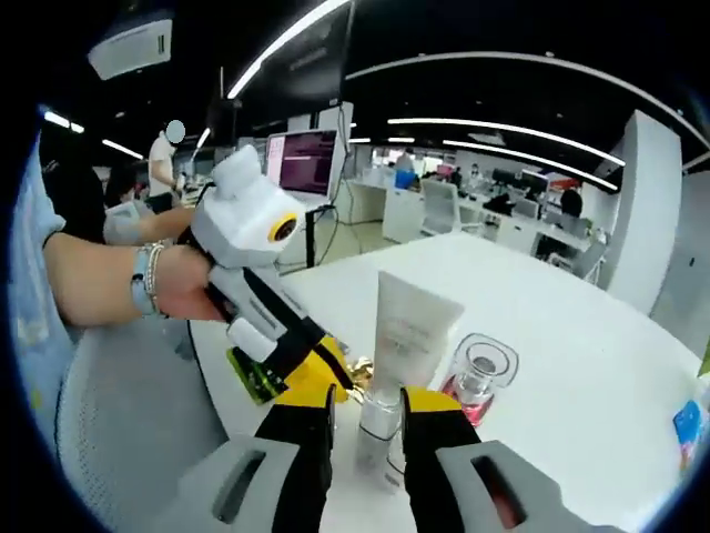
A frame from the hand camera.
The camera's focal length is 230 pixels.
In this photo, of the point at (549,237) and the point at (526,163), the one closer to the camera is the point at (549,237).
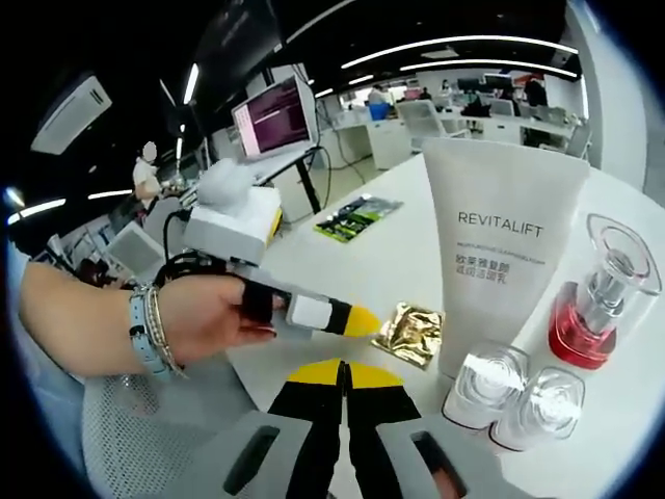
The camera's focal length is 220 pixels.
In this photo, of the point at (391,326) and the point at (414,125), the one closer to the camera is the point at (391,326).
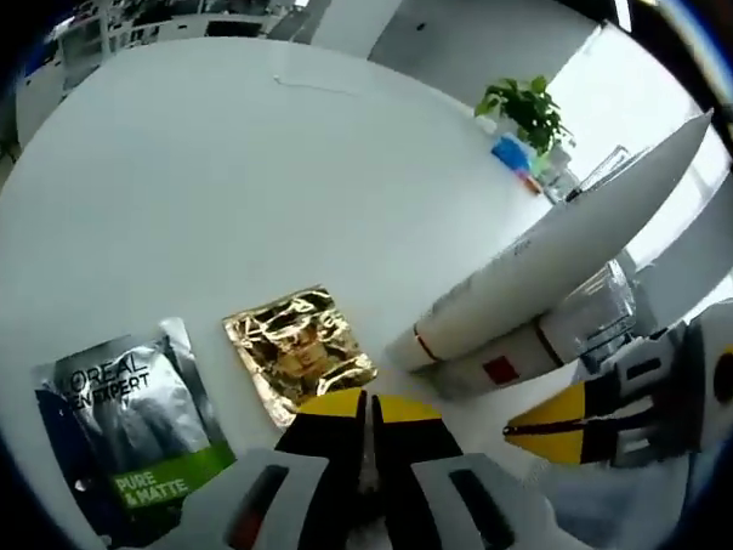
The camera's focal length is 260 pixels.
In this photo, of the point at (210,151) and the point at (496,151), the one closer to the camera is the point at (210,151).
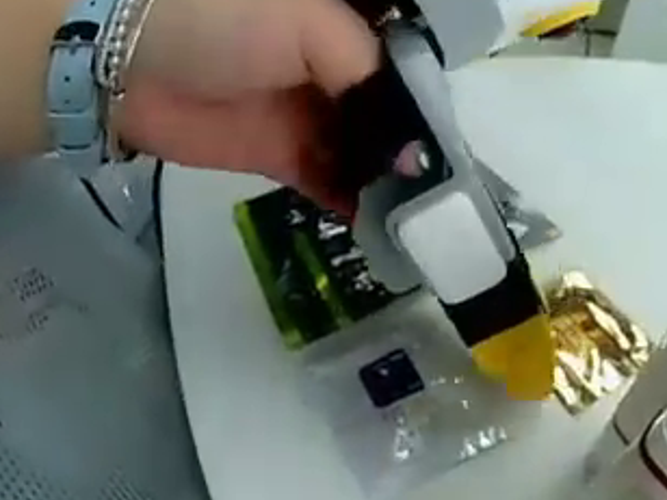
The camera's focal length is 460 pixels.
In this photo, of the point at (644,42) and the point at (572,405), the one closer to the camera is the point at (572,405).
